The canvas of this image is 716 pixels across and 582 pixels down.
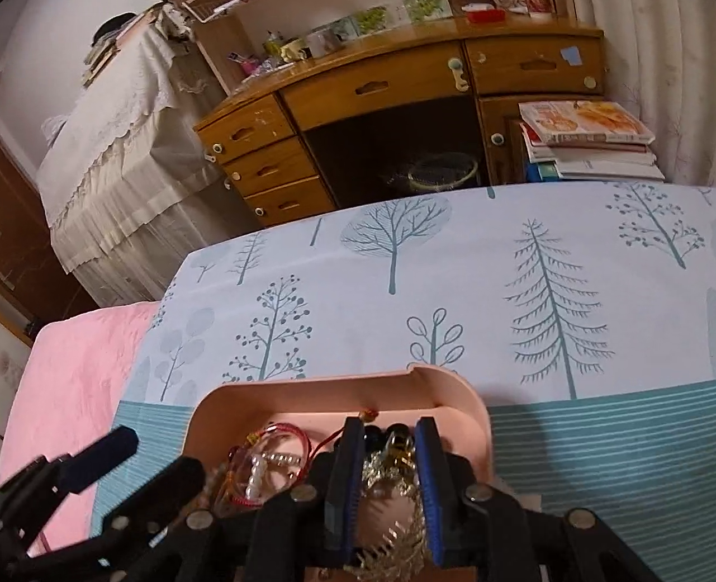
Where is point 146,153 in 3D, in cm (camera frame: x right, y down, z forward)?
(-73.3, -49.8, 95.4)

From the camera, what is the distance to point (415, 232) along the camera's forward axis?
0.283 metres

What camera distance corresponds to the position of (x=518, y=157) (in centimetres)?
81.8

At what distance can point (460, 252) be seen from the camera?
0.249 meters

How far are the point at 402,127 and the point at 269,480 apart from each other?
123.2 cm

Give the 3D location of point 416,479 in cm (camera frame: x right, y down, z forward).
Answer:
(2.7, 9.1, 14.6)

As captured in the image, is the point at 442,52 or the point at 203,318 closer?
the point at 203,318

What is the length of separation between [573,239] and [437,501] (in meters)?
0.225

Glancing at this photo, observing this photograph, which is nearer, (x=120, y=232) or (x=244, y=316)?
(x=244, y=316)

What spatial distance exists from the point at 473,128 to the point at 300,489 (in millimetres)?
1157

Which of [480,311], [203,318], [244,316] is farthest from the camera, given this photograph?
[203,318]

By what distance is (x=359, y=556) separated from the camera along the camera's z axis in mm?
127

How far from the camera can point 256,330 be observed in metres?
0.283

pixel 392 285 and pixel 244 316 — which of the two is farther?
pixel 244 316

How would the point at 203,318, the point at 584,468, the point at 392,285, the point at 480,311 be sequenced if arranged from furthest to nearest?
the point at 203,318, the point at 392,285, the point at 480,311, the point at 584,468

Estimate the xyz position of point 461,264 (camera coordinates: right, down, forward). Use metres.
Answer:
(0.075, -0.021, 0.242)

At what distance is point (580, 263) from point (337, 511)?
22.2 centimetres

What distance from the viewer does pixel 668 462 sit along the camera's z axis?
0.104 metres

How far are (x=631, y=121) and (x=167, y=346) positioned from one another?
0.854m

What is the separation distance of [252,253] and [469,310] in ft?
0.810

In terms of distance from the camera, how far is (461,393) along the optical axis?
0.144m

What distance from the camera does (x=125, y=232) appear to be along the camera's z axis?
4.090 feet

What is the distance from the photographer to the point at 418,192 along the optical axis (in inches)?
42.96
